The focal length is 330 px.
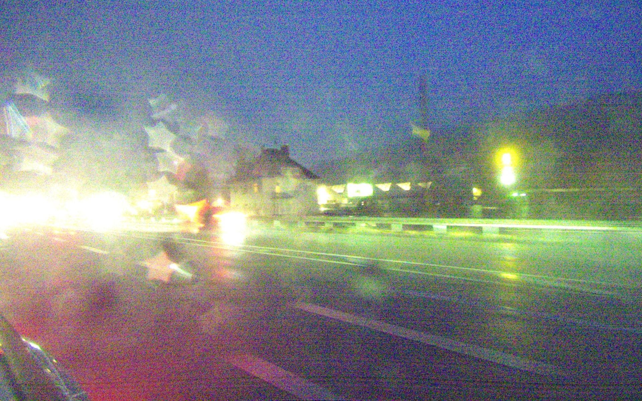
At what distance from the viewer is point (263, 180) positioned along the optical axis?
58.6 m

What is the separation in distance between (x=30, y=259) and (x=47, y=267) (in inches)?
86.3

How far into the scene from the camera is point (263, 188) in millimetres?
58817

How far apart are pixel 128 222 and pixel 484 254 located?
33.6 meters

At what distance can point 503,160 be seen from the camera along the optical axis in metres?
48.1

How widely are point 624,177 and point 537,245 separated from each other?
4058 cm

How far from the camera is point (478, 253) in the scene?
9.24 meters

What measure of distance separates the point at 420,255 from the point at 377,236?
5.33m

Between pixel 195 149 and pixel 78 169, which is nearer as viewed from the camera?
pixel 195 149

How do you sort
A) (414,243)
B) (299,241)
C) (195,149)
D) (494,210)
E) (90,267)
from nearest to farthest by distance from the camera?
(195,149) → (90,267) → (414,243) → (299,241) → (494,210)

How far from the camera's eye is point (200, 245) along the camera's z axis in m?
12.7

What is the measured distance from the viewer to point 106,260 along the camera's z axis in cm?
951

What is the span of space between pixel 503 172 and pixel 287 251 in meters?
47.1

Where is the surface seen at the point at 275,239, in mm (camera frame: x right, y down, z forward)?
(-1763, 1708, 14525)

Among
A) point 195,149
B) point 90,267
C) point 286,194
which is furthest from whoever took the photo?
point 286,194

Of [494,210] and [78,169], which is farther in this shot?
[78,169]

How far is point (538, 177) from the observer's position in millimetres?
40236

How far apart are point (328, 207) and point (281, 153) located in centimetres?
1800

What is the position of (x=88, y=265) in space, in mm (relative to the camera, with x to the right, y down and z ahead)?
(-5907, 1680, 8675)

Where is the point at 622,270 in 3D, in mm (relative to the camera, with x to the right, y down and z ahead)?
(6274, 1423, 6824)

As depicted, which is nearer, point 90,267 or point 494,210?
point 90,267

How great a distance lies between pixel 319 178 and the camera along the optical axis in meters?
67.0

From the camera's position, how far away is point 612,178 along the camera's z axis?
4022 centimetres
